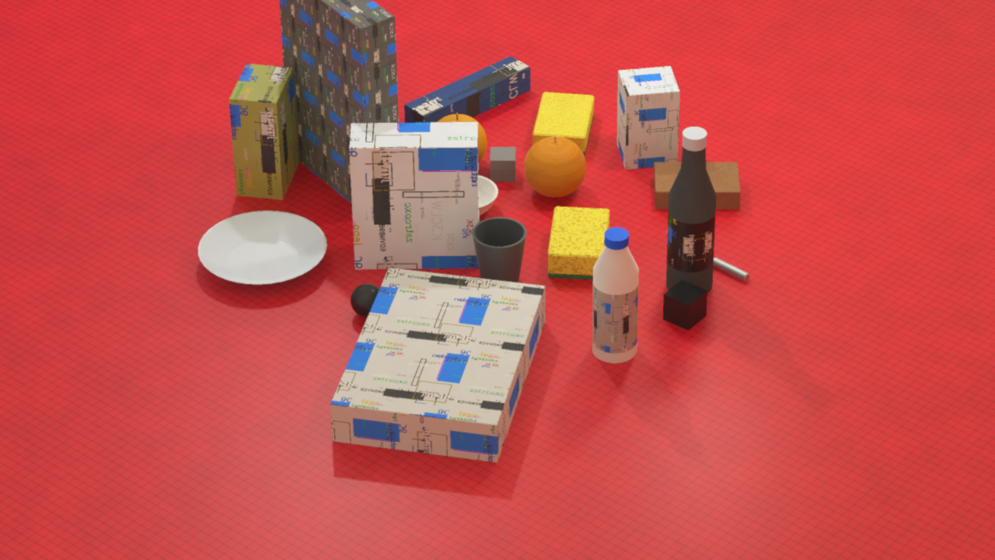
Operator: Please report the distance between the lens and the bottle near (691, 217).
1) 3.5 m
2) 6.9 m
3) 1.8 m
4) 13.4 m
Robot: 1
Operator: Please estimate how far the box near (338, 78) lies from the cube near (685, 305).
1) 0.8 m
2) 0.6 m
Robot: 2
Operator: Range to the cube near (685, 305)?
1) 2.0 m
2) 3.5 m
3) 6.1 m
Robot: 2
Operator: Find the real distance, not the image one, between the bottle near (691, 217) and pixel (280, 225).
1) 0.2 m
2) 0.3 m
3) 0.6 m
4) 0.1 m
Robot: 3
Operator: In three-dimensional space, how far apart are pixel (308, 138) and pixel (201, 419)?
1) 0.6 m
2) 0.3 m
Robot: 1
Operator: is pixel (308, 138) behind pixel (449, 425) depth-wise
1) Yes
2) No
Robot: 1
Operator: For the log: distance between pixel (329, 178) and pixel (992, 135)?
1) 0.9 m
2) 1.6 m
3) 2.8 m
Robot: 1
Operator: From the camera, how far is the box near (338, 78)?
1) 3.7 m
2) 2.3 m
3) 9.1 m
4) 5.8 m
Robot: 1
